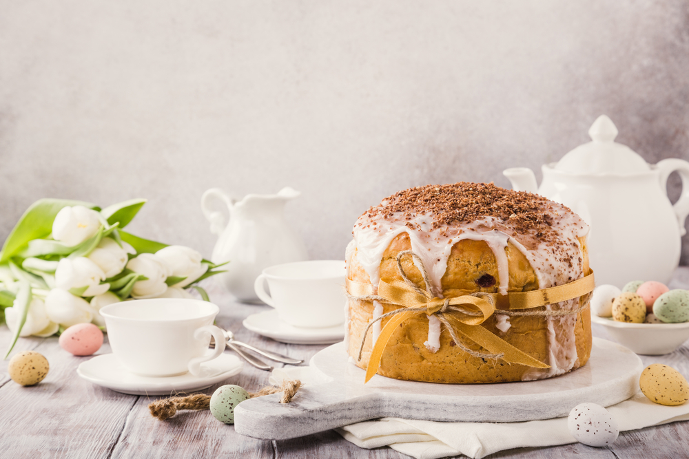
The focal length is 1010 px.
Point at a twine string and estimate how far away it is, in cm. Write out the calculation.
Pixel: (204, 400)
Edge pixels: (148, 409), (301, 386)
Span in the image = sqrt((301 - 148)**2 + (409 - 386)**2) = 155 px
Real span ~ 12.7 cm
Distance = focal length * real span / span in the image = 1010 * 12.7 / 155 = 82.8 cm
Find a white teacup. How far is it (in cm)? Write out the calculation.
Pixel: (162, 335)
Edge pixels: (107, 331), (224, 339)
Span in the image = sqrt((224 - 107)**2 + (339 - 331)**2) = 117 px
Real span ~ 10.3 cm
Distance = focal length * real span / span in the image = 1010 * 10.3 / 117 = 88.9 cm
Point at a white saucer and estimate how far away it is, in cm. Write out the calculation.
Pixel: (155, 385)
Edge pixels: (76, 373), (240, 370)
Span in the image = sqrt((240 - 76)**2 + (373 - 370)**2) = 164 px
Real span ~ 14.5 cm
Distance = focal length * real span / span in the image = 1010 * 14.5 / 164 = 89.3 cm
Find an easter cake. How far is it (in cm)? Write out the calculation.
Pixel: (468, 267)
Edge pixels: (348, 279), (590, 287)
Span in the image = sqrt((590 - 348)**2 + (287 - 279)**2) = 242 px
Real span ~ 20.1 cm
Distance = focal length * real span / span in the image = 1010 * 20.1 / 242 = 83.9 cm
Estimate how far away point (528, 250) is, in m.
0.822
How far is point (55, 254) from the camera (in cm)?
111.9
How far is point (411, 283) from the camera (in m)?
0.820
